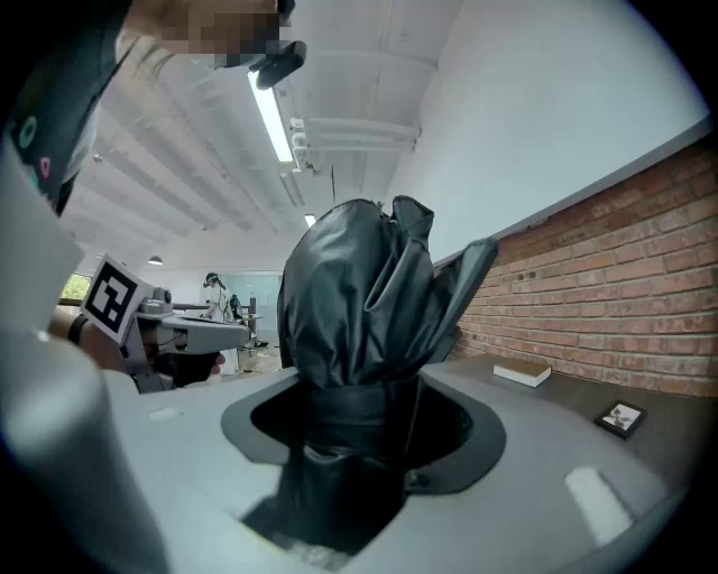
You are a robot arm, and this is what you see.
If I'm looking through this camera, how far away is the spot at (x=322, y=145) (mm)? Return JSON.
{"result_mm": 1447}

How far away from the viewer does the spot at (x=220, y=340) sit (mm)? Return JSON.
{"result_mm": 161}

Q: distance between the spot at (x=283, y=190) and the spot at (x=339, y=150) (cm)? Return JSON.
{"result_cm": 143.8}

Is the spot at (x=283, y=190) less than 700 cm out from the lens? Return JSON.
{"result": true}

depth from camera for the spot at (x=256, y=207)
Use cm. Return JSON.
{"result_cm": 324.4}

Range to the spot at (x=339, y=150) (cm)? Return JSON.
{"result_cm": 198.3}

